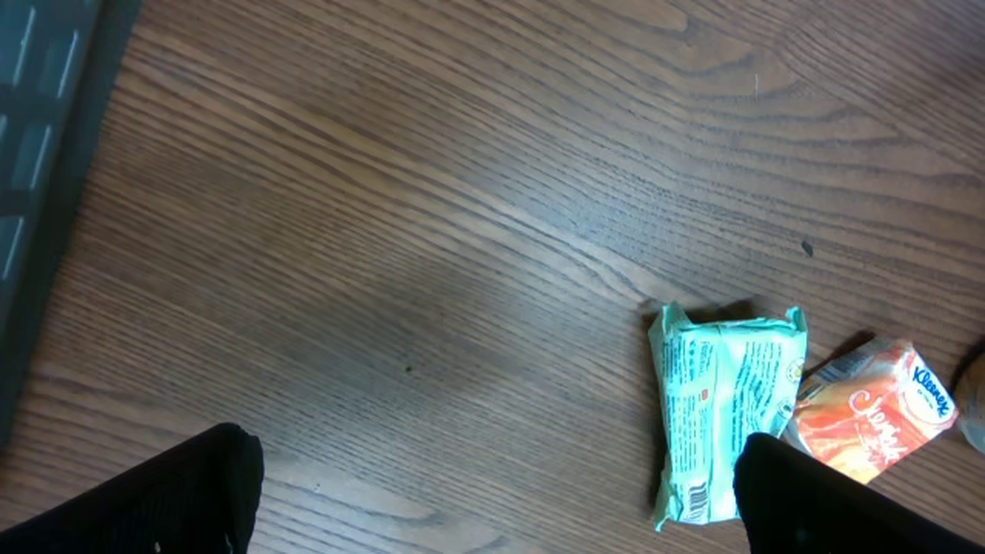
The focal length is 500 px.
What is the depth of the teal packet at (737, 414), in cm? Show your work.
Actual size ~ 6.0 cm
Edge pixels: (663, 417), (791, 412)
Apparent size = sqrt((791 - 663)**2 + (417 - 412)**2) = 128 px
Depth = focal length * actual size / apparent size = 500 * 6.0 / 128 = 23.4 cm
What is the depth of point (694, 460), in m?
0.244
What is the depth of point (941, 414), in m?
0.248
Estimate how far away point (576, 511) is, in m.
0.272
